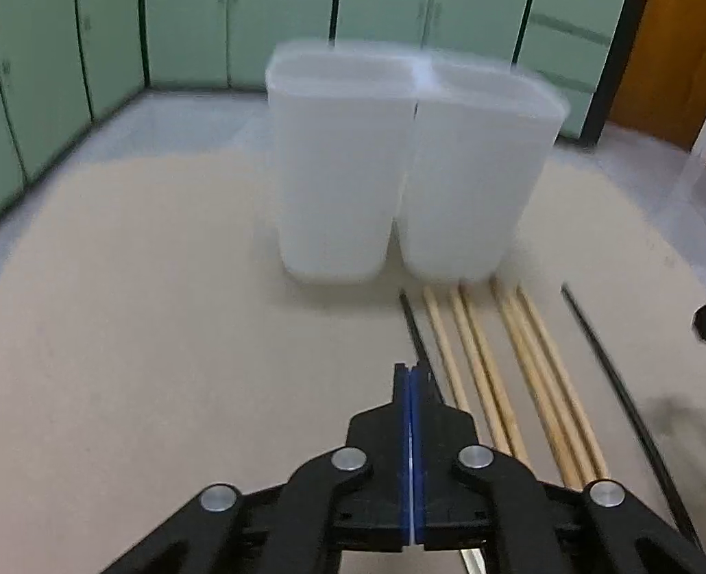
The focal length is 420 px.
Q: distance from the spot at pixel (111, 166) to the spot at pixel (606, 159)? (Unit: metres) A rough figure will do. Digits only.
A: 1.90
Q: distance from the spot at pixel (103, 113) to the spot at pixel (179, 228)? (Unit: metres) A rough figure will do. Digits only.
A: 1.69
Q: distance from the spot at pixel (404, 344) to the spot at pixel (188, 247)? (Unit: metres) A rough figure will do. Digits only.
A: 0.16
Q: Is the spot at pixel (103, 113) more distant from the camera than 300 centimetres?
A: no
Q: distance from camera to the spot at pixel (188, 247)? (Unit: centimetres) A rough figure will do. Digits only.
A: 27
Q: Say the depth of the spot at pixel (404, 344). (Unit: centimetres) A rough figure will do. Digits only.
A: 23
